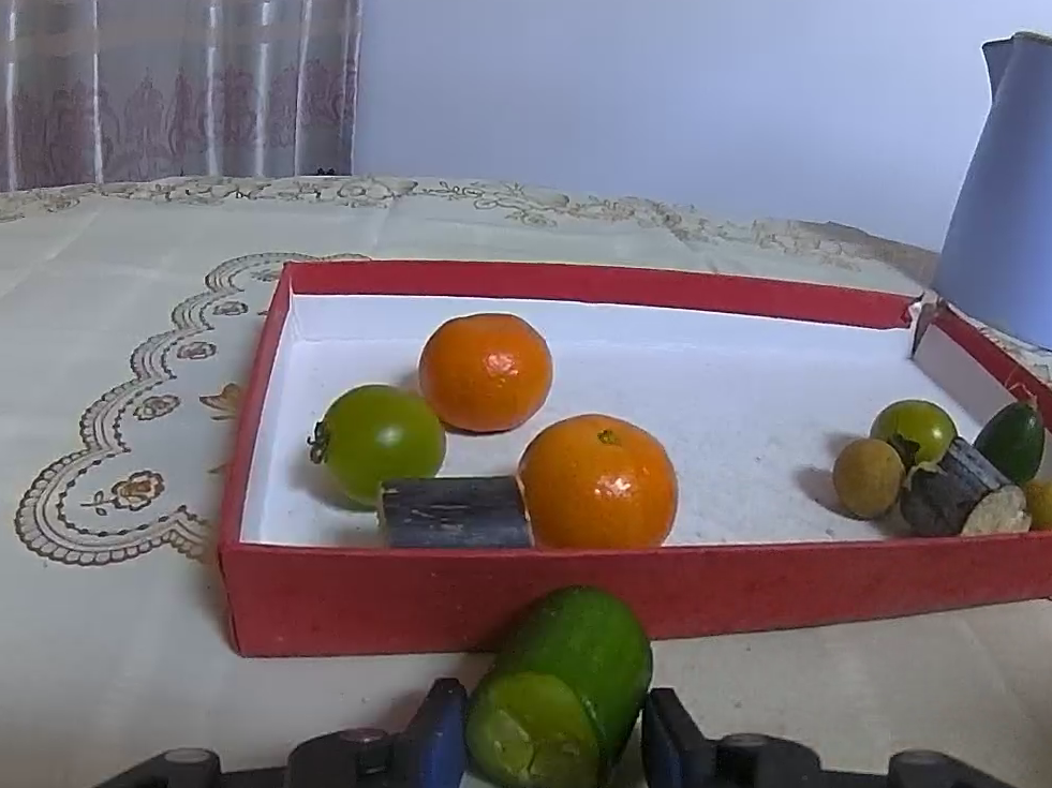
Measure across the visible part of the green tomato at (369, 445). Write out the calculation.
Actual size: about 3.4 cm
Opposite edges: (325, 471), (431, 409)
Size in the image = sqrt((431 - 325)^2 + (471 - 409)^2) = 123 px
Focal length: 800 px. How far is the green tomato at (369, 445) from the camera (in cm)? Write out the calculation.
Depth = focal length * actual size / size in the image = 800 * 3.4 / 123 = 22.1 cm
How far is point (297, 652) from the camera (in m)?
0.17
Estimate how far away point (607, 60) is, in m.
1.04
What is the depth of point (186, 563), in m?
0.20
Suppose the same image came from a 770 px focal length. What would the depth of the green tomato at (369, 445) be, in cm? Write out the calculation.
Depth = focal length * actual size / size in the image = 770 * 3.4 / 123 = 21.3 cm
